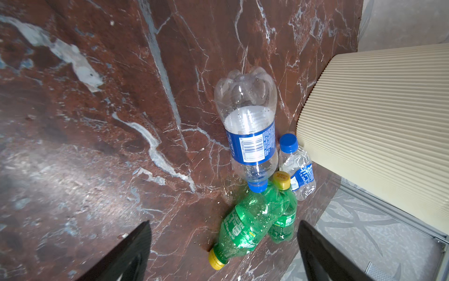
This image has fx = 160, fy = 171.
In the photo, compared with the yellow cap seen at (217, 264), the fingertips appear higher.
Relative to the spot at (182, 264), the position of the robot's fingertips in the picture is higher.
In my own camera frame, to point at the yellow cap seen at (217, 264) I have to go down.
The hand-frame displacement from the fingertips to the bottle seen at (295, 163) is 0.141 m right, 0.085 m down and 0.189 m forward.
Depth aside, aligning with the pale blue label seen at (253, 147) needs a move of 0.033 m right and 0.005 m up.
